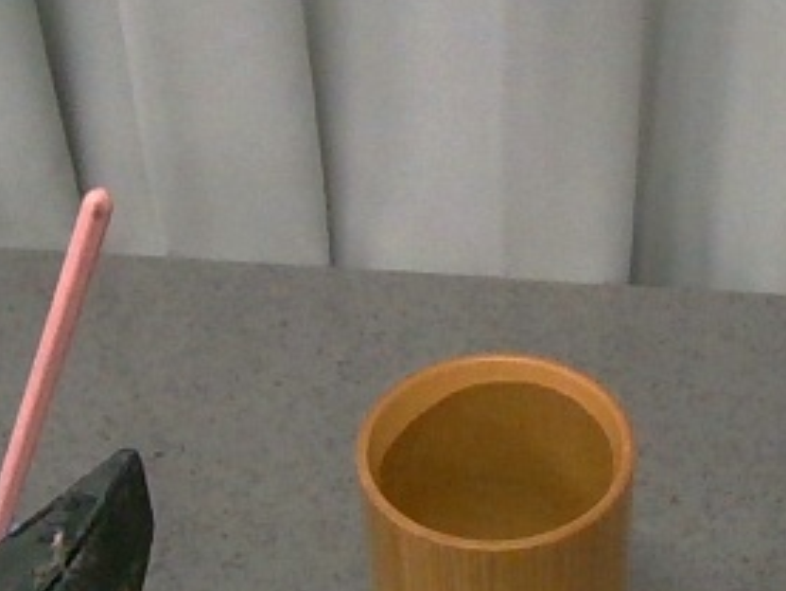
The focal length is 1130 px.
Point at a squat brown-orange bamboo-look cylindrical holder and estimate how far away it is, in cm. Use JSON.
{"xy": [492, 586], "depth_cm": 30.9}
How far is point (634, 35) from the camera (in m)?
0.567
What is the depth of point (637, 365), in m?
0.564
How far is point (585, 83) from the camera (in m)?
0.571
